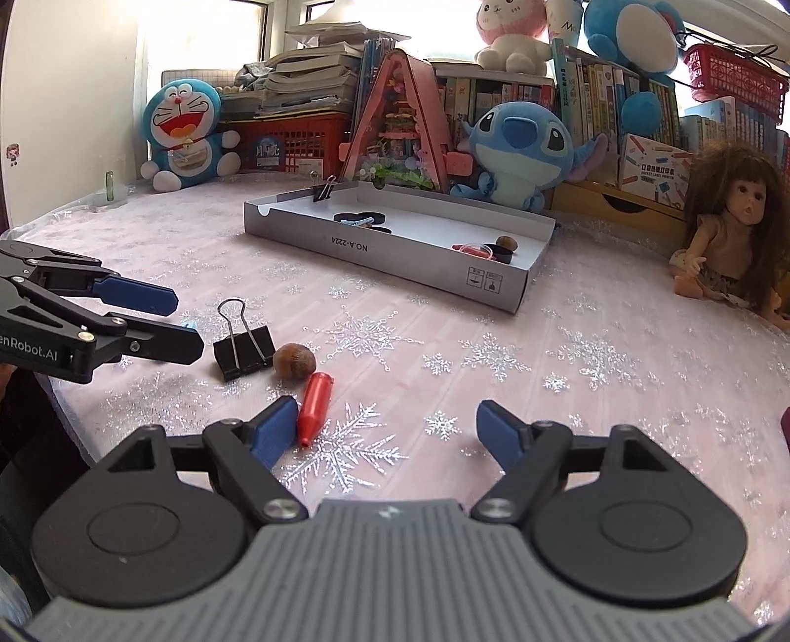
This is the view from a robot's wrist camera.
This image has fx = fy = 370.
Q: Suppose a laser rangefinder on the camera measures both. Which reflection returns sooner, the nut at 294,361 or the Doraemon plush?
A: the nut
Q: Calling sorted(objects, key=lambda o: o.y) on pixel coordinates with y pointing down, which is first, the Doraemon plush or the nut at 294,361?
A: the Doraemon plush
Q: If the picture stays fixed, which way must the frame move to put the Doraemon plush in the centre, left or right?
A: left
